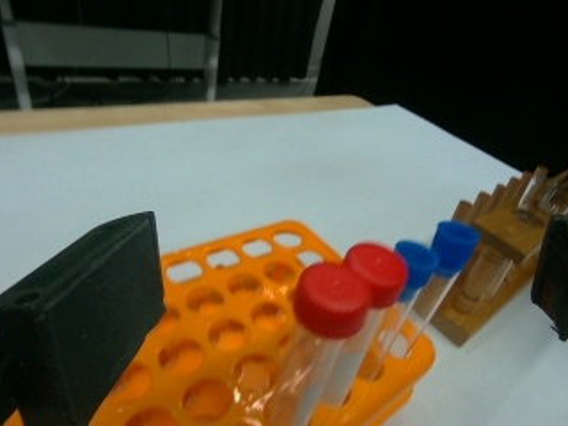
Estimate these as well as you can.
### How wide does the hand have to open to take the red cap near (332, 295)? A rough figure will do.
About 2 cm.

